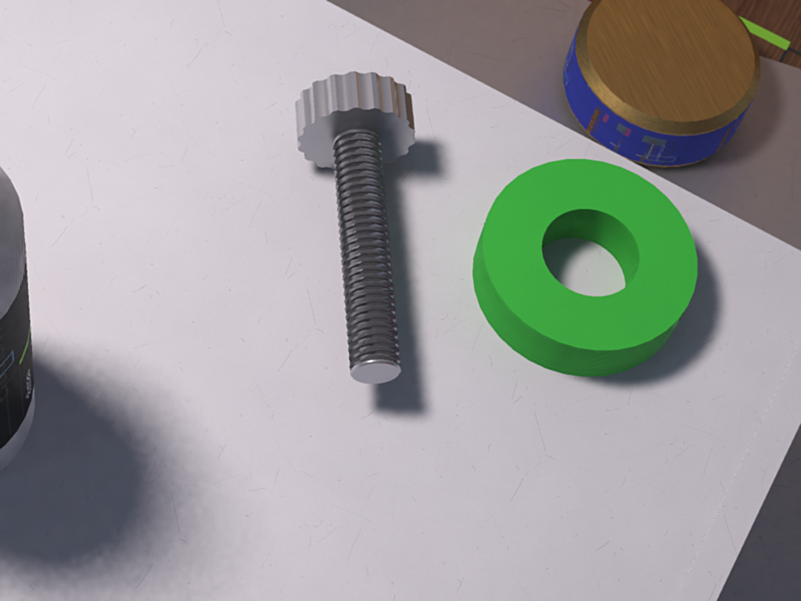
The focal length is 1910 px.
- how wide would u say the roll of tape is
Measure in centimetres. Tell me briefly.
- My estimate is 6.9 centimetres.
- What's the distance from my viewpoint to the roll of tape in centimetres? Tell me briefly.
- It's about 59.6 centimetres away.
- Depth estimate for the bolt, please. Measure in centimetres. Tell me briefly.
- Close to 60.6 centimetres.
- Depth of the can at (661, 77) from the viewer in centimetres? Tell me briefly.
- About 84.2 centimetres.
